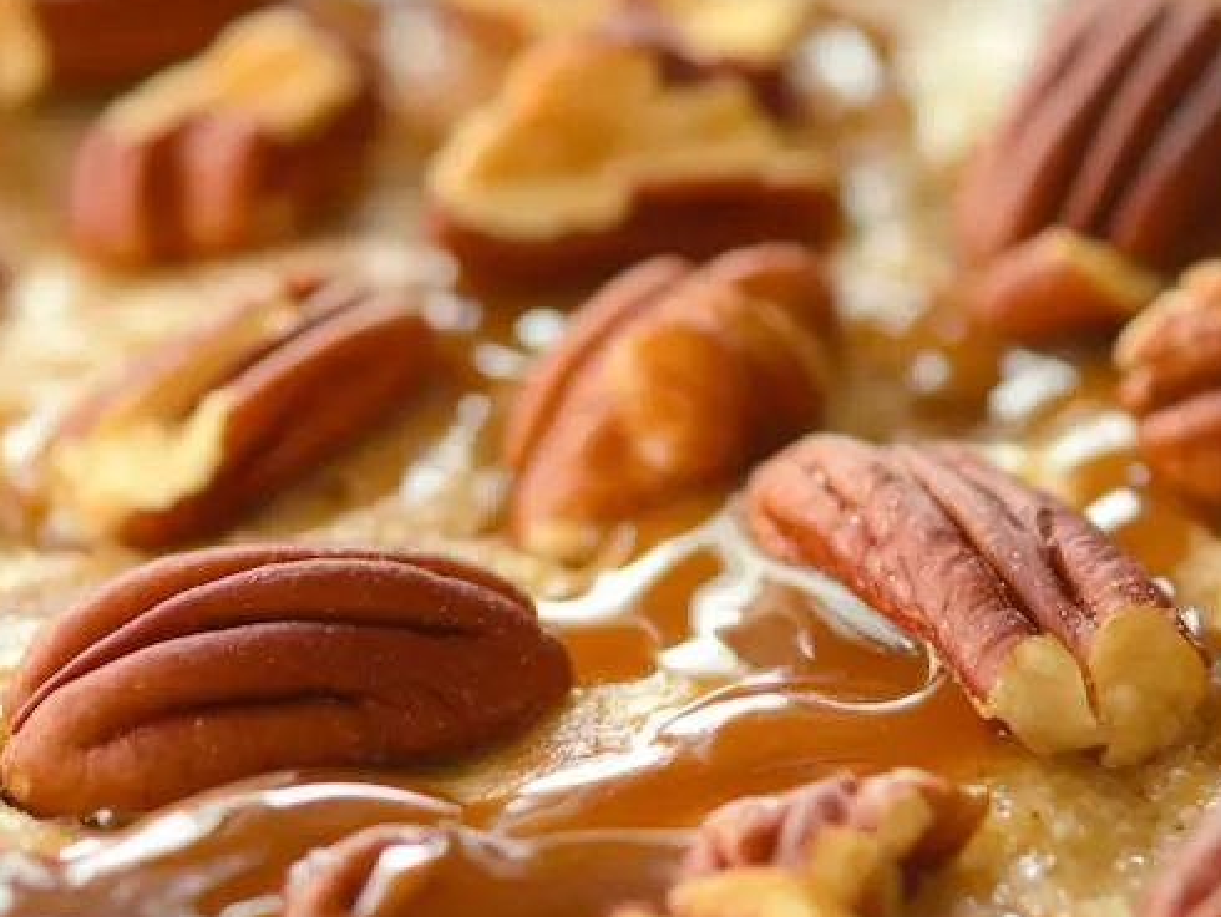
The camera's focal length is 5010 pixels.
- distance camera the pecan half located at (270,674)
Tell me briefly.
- 281 millimeters.
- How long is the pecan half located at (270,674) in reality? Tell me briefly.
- 31 millimeters.
